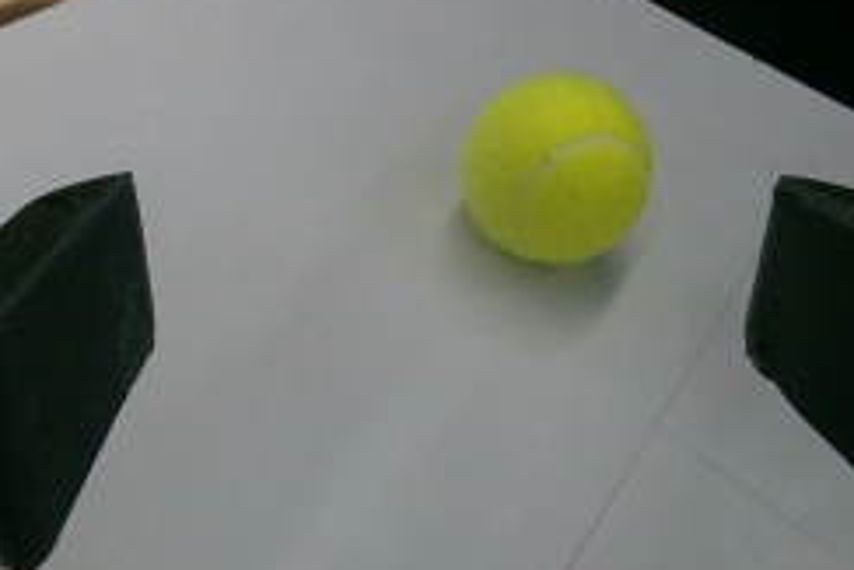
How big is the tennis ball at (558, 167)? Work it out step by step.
Real size ≈ 6.3 cm
Edges: (558, 75), (558, 264)
Apparent size = 264 - 75 = 189 px
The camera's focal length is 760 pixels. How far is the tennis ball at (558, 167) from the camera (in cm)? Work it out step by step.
Depth = focal length * real size / apparent size = 760 * 6.3 / 189 = 25.3 cm
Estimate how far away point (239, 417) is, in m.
0.226
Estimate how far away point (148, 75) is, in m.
0.314
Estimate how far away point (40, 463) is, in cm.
7.5
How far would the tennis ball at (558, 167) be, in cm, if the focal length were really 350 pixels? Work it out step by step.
Depth = focal length * real size / apparent size = 350 * 6.3 / 189 = 11.7 cm
